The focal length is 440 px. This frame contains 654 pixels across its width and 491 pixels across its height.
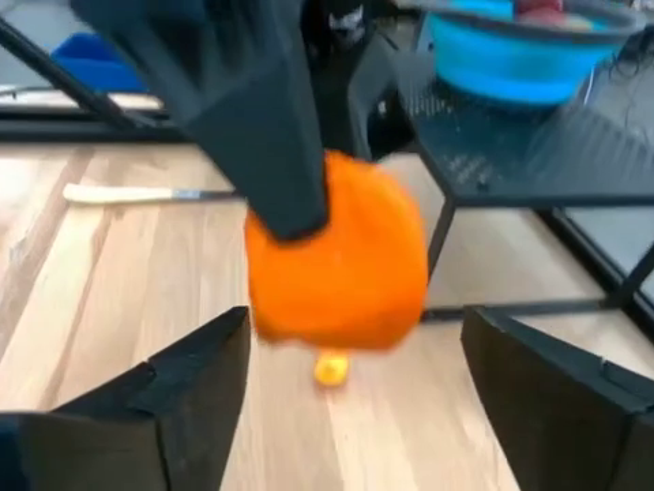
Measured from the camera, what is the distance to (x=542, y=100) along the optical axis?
1.360 ft

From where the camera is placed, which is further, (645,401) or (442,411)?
(442,411)

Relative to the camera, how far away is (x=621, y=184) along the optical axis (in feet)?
1.092

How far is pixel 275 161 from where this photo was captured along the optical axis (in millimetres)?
89

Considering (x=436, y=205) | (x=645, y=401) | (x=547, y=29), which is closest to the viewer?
(x=645, y=401)

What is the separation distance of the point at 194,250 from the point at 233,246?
39mm

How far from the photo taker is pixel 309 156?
0.088 meters

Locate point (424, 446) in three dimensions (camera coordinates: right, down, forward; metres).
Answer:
(0.066, 0.138, 0.301)

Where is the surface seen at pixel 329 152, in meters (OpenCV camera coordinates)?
(0.000, -0.026, 0.122)

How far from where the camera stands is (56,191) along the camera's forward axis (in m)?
0.471

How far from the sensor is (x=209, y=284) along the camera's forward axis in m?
0.392

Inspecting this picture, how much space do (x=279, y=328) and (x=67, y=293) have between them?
0.350 m

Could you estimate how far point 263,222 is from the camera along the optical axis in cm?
8.9

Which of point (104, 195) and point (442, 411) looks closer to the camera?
point (442, 411)

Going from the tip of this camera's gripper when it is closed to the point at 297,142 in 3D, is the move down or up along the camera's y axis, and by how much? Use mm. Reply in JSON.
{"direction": "up", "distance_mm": 40}

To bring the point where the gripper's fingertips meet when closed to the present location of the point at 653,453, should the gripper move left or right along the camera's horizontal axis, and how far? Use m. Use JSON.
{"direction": "right", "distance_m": 0.033}

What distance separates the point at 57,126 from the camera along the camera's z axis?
54.7cm

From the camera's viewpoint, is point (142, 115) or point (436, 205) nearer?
point (436, 205)

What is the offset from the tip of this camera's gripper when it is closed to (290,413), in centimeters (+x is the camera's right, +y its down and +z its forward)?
(-3.3, 10.0, 19.8)

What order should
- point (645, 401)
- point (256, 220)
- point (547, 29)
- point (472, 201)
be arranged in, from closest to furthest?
point (645, 401) < point (256, 220) < point (472, 201) < point (547, 29)

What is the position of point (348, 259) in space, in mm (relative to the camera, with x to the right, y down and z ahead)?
(4, 3, 85)

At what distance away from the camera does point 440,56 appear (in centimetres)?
43.5

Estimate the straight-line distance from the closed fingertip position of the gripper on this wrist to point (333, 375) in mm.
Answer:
224

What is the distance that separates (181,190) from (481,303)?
0.341 metres

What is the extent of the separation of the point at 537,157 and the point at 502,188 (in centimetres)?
7.3

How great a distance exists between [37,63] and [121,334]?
1.163 ft

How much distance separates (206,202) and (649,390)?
46.4 cm
